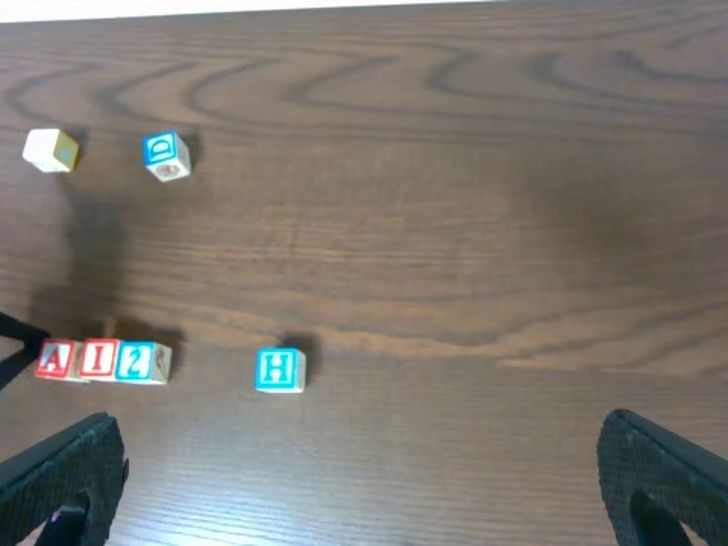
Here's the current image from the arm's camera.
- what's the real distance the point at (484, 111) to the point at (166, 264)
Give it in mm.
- 313 millimeters
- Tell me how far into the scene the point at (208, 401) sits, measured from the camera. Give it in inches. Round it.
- 15 inches
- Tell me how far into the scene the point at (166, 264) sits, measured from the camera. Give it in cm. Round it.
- 43 centimeters
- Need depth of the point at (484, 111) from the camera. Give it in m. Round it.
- 0.44 meters
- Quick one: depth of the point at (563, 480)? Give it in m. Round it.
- 0.35 meters
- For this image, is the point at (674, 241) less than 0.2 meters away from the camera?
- no
